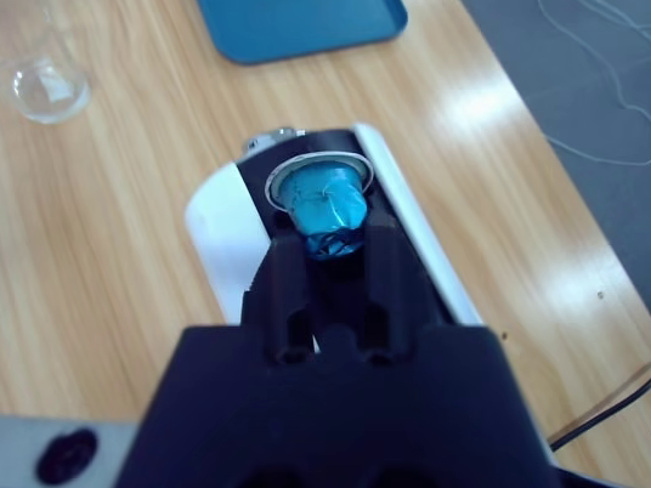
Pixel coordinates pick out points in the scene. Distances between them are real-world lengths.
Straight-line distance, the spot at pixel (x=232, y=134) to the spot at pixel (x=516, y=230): 12.9 in.
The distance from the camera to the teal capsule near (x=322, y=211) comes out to 4.4 in.
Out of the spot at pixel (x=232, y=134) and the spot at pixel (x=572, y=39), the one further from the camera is the spot at pixel (x=572, y=39).
